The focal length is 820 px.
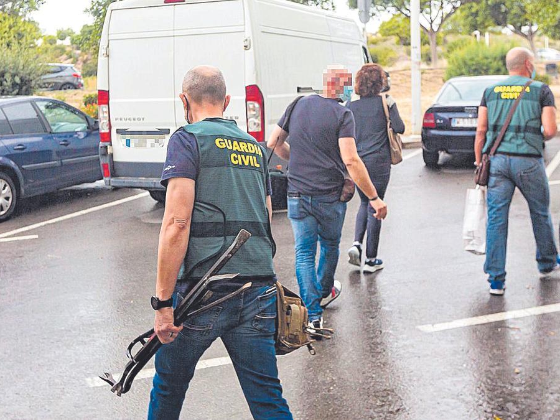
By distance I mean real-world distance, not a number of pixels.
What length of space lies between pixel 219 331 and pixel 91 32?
16.0 m

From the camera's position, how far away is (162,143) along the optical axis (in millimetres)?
9465

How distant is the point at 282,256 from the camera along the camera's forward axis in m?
7.64

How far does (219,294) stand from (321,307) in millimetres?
2639

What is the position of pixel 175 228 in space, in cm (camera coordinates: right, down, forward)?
(-40, 7, 312)

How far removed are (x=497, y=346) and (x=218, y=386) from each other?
1798mm

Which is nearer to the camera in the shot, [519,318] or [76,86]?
[519,318]

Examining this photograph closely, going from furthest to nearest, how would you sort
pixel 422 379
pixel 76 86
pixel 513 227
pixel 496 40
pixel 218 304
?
1. pixel 496 40
2. pixel 76 86
3. pixel 513 227
4. pixel 422 379
5. pixel 218 304

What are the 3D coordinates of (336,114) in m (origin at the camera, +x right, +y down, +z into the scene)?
(0.36, -0.61, 5.22)

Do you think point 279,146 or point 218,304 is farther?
point 279,146

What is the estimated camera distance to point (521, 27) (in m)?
51.7

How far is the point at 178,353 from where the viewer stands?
326cm

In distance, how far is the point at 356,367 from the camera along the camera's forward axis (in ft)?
15.9

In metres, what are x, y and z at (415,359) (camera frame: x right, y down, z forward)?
(0.82, 0.91, 4.96)

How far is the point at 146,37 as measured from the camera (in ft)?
30.7

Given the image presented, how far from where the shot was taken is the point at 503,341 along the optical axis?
5219mm

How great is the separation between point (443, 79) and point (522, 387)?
3055 centimetres

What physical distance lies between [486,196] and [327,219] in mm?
1644

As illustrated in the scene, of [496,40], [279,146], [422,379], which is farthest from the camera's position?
[496,40]

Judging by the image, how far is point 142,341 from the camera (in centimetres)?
351

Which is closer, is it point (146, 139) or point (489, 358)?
point (489, 358)

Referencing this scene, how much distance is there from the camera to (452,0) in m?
50.6

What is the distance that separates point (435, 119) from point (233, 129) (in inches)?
397
